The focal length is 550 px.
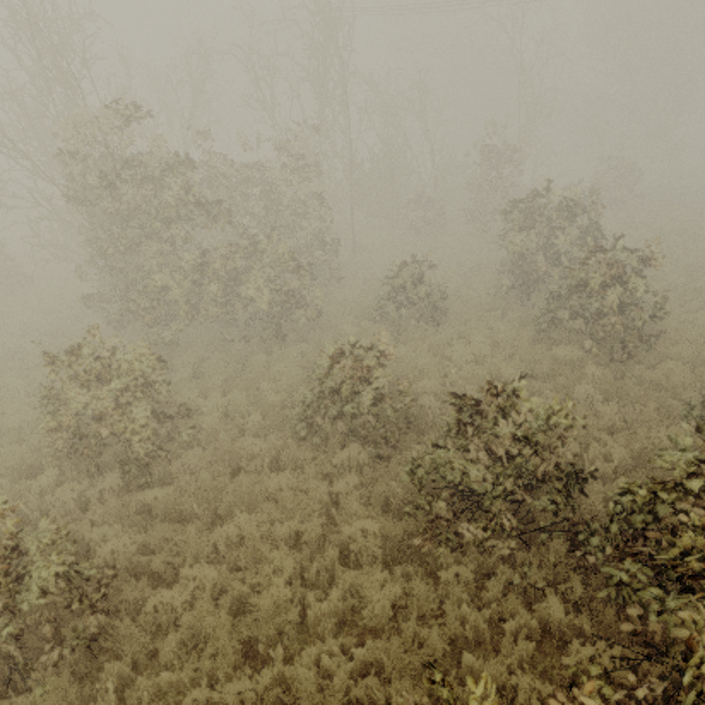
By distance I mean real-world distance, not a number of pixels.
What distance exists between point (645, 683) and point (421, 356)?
903 cm

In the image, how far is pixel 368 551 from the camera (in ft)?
24.8

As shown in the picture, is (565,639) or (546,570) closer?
(565,639)

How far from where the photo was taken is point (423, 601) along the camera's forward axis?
22.0 feet

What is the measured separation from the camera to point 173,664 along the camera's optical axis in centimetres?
659

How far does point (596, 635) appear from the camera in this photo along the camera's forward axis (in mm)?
5699

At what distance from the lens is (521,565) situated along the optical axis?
719 cm

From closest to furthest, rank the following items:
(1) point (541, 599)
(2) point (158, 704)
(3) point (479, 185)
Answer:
(2) point (158, 704)
(1) point (541, 599)
(3) point (479, 185)

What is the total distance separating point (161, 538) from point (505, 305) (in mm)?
11671

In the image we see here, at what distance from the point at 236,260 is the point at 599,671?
11.9m

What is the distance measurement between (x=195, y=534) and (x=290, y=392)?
5011 mm

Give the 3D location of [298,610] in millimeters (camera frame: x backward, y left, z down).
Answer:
(-6721, 638, 3141)

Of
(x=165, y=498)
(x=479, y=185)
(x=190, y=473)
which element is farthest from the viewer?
(x=479, y=185)

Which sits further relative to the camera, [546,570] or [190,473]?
[190,473]

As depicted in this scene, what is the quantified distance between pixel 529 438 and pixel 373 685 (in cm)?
309

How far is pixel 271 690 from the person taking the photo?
5.75m

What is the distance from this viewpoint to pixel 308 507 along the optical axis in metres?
8.32

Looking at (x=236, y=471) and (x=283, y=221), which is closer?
(x=236, y=471)

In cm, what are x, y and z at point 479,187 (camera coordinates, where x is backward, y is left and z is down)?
(-2561, -609, -781)

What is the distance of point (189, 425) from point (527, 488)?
6804 mm

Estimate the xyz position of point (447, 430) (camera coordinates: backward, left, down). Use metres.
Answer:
(-7.25, -1.29, 1.04)

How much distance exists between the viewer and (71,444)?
1135cm
